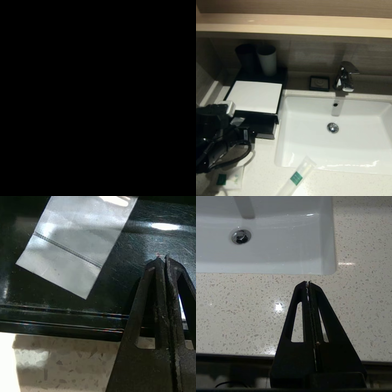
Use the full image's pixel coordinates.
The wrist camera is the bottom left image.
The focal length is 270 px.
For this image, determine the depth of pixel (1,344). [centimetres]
15.0 cm.
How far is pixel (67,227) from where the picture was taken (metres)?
0.144 m.
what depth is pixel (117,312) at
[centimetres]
14.5 cm.
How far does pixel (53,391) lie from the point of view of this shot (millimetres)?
147 mm.
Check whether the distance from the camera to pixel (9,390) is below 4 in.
No.
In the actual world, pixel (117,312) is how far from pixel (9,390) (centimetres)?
6.9 cm.
